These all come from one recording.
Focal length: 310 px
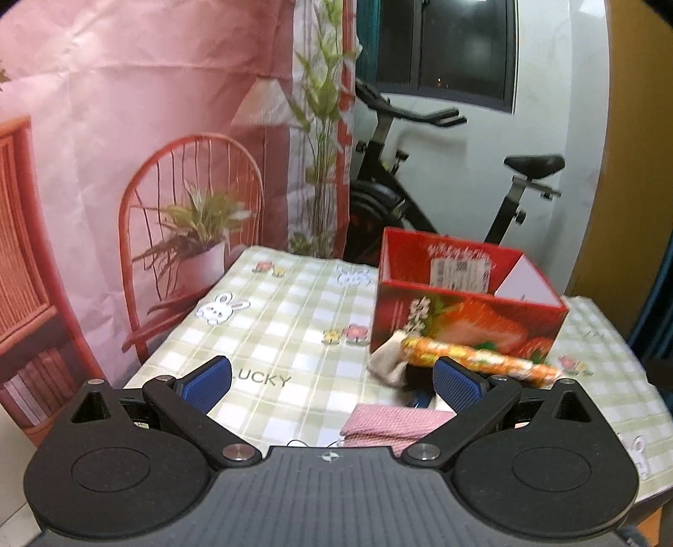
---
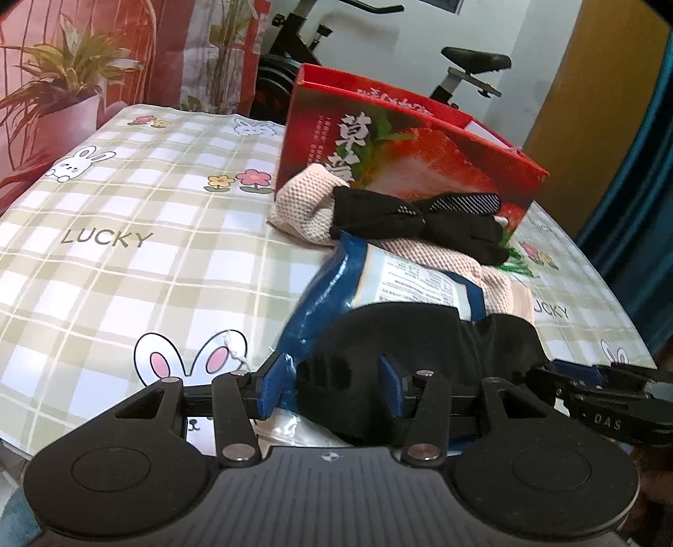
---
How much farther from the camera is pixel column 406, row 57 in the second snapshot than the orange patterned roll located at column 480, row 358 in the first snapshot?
28.6 inches.
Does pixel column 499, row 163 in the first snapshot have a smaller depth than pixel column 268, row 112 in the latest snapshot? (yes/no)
No.
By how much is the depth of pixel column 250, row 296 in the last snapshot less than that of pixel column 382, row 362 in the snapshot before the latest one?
7.7 inches.
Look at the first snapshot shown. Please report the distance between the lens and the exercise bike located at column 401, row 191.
~48.0 inches.
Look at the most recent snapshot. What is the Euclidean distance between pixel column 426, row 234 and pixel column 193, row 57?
~28.3 inches.
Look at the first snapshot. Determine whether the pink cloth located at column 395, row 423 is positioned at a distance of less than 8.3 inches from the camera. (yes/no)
No.
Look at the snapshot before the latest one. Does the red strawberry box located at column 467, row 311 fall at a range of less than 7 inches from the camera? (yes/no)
No.
